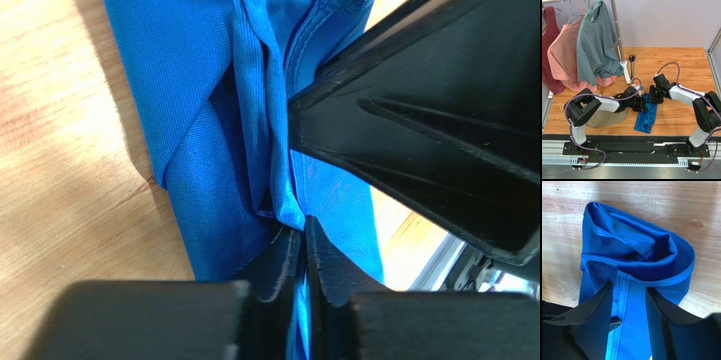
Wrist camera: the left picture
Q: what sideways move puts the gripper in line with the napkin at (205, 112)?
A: 3.2 cm left, roughly.
